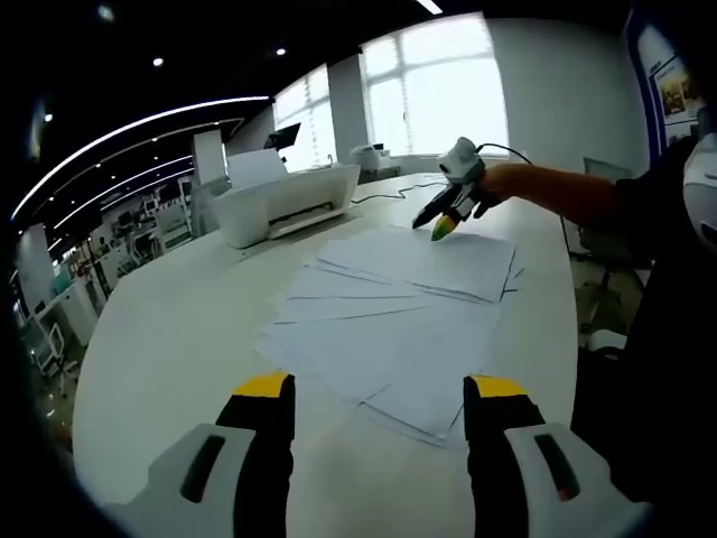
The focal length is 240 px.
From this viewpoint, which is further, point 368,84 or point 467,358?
point 368,84

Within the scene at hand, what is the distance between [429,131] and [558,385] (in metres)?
2.738

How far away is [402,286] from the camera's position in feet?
0.952

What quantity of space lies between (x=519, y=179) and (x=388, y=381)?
388 millimetres

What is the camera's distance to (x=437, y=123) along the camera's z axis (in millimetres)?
2181

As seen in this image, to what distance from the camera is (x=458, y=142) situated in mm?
365

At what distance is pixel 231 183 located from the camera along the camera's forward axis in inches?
25.43

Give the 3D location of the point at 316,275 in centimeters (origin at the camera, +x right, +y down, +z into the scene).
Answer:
(-8.8, 0.9, 34.6)

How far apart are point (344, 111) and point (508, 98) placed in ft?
7.133

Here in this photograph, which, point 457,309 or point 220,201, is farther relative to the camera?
point 220,201

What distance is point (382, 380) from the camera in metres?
0.167

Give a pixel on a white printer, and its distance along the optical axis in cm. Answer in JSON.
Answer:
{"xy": [287, 200], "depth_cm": 57.9}

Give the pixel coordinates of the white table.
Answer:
(169, 337)

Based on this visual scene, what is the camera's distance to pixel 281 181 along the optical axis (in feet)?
1.659

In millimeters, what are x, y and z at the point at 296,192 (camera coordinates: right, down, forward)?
(-210, -204, 582)

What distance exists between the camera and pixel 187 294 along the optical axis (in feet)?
1.107

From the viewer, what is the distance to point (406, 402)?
0.478ft

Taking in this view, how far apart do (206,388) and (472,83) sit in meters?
2.788

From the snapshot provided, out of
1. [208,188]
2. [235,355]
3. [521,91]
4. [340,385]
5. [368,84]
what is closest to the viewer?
[340,385]
